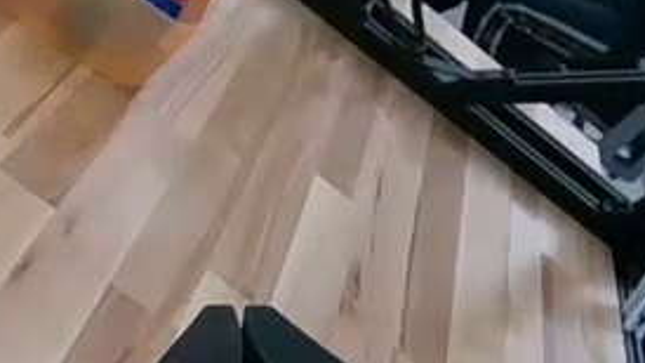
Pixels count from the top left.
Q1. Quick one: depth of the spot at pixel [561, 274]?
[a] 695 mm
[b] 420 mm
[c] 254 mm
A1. [a]

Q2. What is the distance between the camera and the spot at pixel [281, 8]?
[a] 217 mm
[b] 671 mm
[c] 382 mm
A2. [b]

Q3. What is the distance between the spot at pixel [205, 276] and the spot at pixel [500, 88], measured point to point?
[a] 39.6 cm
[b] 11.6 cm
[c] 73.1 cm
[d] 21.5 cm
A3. [a]

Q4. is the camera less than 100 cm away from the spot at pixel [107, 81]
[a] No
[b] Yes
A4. [b]

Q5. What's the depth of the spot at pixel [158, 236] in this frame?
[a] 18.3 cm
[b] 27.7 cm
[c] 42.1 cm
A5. [c]

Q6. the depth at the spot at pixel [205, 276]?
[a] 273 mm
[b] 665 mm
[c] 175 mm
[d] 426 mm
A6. [d]

